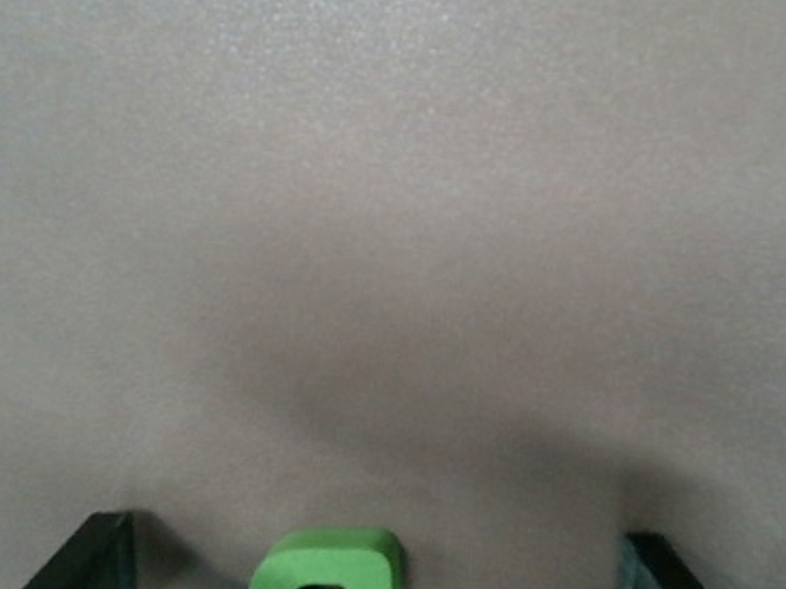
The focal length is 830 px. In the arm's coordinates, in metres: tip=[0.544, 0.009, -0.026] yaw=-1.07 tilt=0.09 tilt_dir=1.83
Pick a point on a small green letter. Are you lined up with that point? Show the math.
Small green letter: pixel (327, 587)
Going straight down, the gripper lands at: (379, 558)
Error right in the image ≈ -0.006 m
Error up in the image ≈ 0.004 m
Image right, in the arm's axes = (cos(yaw), sin(yaw)) = (cos(-1.07), sin(-1.07)) = (0.480, -0.877)
Image up, in the arm's axes = (-sin(yaw), cos(yaw)) = (0.877, 0.480)
Move = error right × image right + error up × image up = -0.006 × (0.480, -0.877) + 0.004 × (0.877, 0.480) = (0.001, 0.007) m
Goal = tip + move = (0.544, 0.009) + (0.001, 0.007) = (0.545, 0.016) m
Distance to move = √(0.001² + 0.007²) = 0.007 m
Lined up (within 0.02 m)? 0.007 < 0.02, so yes
